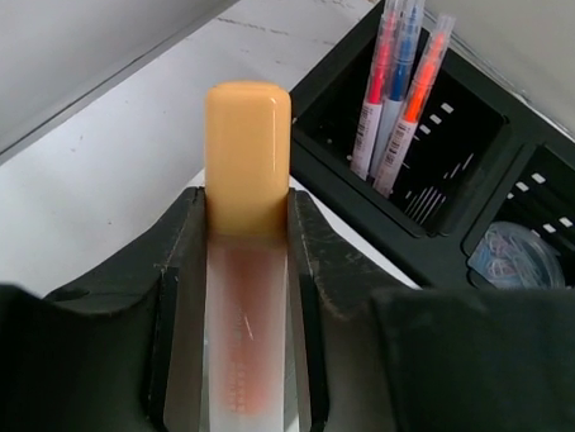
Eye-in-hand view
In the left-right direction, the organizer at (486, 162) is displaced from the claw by 4.0 inches to the right.
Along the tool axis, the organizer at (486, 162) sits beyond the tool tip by 2.0 inches.
